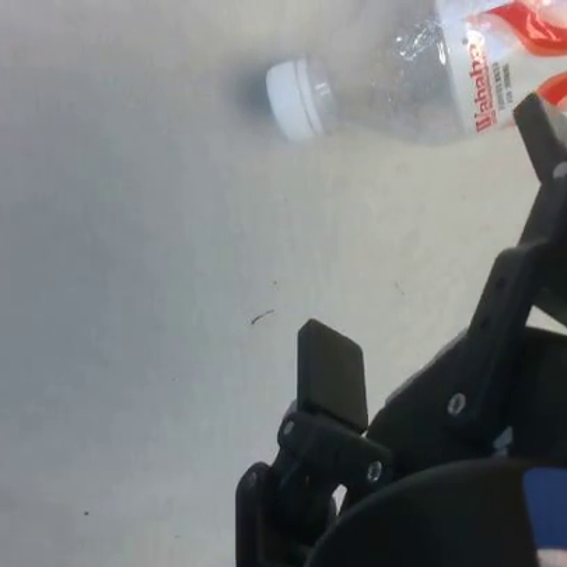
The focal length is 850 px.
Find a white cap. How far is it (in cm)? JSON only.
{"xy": [290, 91], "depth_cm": 34.7}
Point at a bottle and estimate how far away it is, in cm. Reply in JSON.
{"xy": [422, 70], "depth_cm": 32.4}
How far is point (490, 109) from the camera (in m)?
0.34
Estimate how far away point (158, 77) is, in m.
0.38
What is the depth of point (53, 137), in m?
0.40
